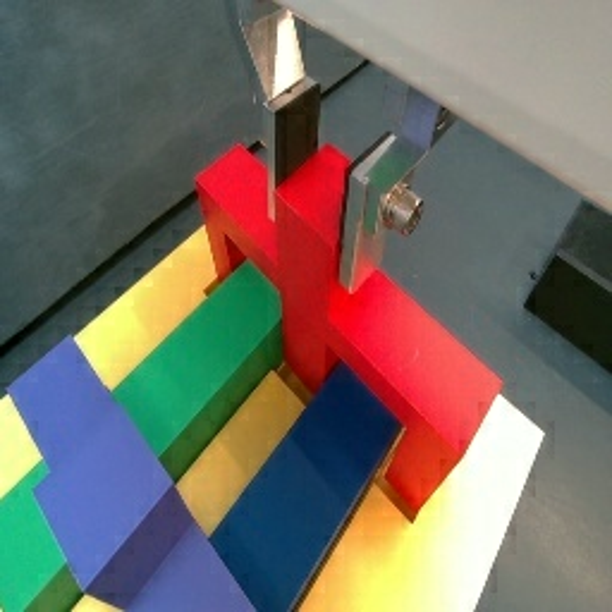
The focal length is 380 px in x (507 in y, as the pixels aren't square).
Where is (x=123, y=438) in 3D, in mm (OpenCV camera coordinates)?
(-56, 31, 120)

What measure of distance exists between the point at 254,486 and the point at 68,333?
0.21m

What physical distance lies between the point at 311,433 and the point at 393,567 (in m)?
0.06

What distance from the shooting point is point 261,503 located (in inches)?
6.14

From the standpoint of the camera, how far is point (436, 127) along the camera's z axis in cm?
9.4

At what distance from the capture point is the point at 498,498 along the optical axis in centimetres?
18.6

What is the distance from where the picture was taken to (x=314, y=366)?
197mm

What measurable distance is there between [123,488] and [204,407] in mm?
67

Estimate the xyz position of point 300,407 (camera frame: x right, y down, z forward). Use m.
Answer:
(0.001, 0.041, 0.206)

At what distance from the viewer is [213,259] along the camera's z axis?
235mm

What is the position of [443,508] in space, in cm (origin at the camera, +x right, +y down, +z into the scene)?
(7.2, 7.4, 18.4)

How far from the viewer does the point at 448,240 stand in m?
0.34

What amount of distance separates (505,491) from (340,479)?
0.302 feet

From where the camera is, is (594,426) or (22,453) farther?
(594,426)

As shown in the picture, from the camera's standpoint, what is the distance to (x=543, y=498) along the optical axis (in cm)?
24.0

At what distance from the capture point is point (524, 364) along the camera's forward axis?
286 mm

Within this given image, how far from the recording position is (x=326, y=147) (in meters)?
0.15

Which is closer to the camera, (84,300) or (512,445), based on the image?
(512,445)

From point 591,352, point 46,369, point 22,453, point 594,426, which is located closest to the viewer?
point 46,369

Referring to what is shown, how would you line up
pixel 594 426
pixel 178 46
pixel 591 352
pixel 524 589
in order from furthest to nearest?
1. pixel 178 46
2. pixel 591 352
3. pixel 594 426
4. pixel 524 589

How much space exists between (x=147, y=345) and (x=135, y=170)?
0.507 feet

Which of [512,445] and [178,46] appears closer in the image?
[512,445]

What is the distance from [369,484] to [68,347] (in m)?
0.15
